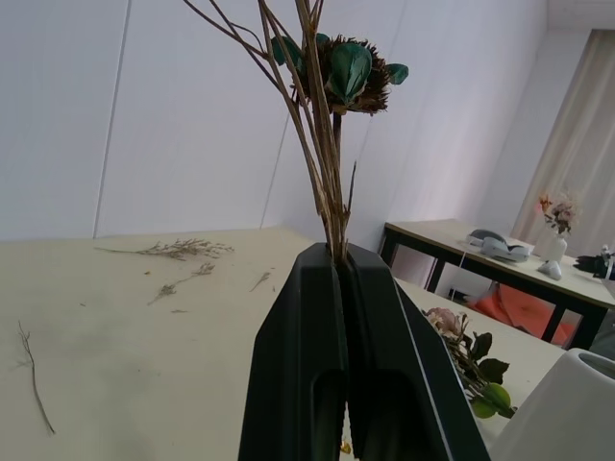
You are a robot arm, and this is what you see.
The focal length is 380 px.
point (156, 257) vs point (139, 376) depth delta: 0.252 meters.
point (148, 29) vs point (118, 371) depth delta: 0.232 meters.
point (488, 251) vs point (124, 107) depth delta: 0.757 meters.
